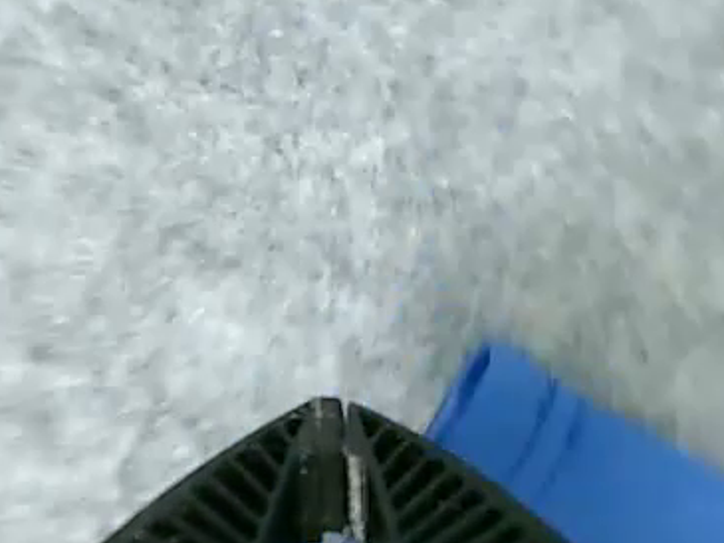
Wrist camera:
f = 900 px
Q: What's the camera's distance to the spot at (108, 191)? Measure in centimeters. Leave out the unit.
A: 14.6
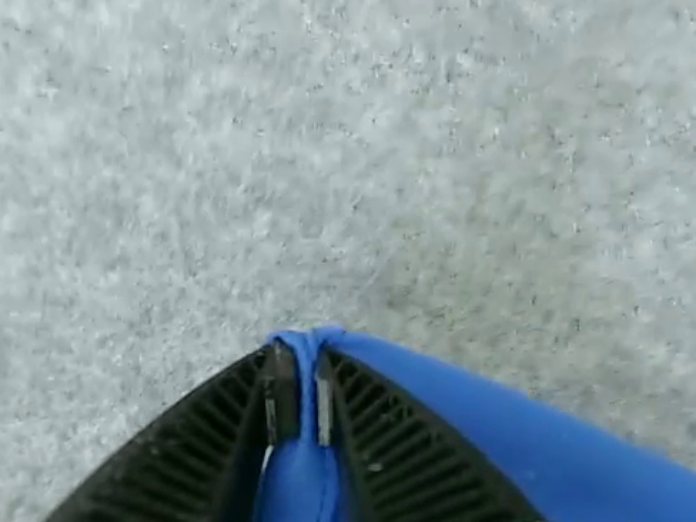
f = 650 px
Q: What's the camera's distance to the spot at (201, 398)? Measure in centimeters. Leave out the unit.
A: 11.1
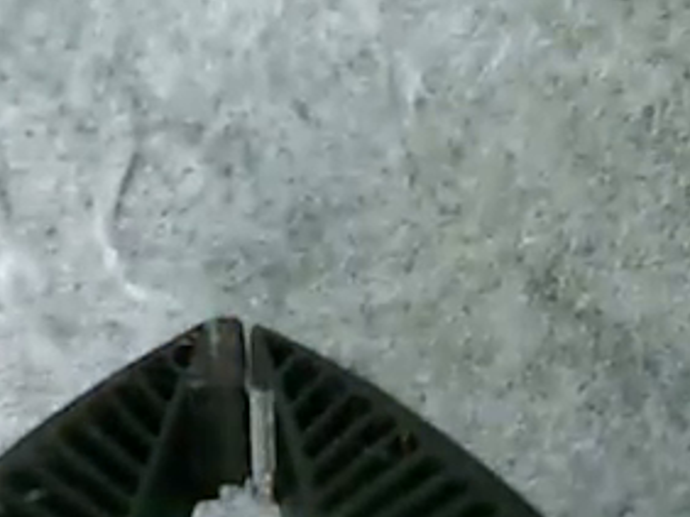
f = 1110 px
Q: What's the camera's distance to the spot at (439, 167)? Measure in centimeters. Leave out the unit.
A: 15.5
